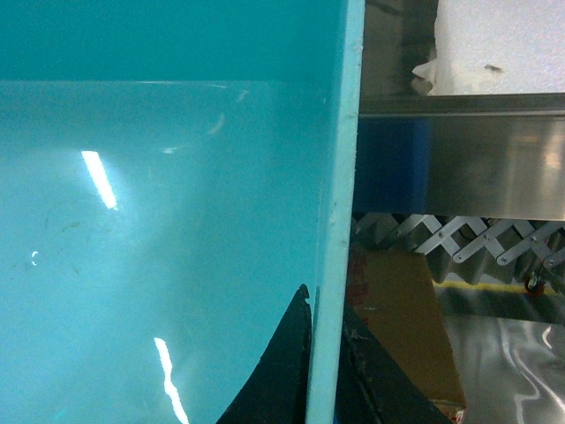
(1) What distance separates point (83, 335) from the camera?
Options: 33.3 centimeters | 16.3 centimeters
Solution: 16.3 centimeters
(2) camera to point (204, 269) distance pls
Options: 16.6 centimeters | 10.2 centimeters
Solution: 16.6 centimeters
(3) Tell me if point (40, 212) is nearer to the camera than 30 centimeters.
Options: No | Yes
Solution: Yes
(4) Please compute the straight-line distance between point (166, 88) and point (204, 269).
Options: 6.6 centimeters | 9.8 centimeters
Solution: 9.8 centimeters
(5) Point (48, 329) and point (324, 318): which is further from the camera?
Options: point (324, 318) | point (48, 329)
Solution: point (48, 329)
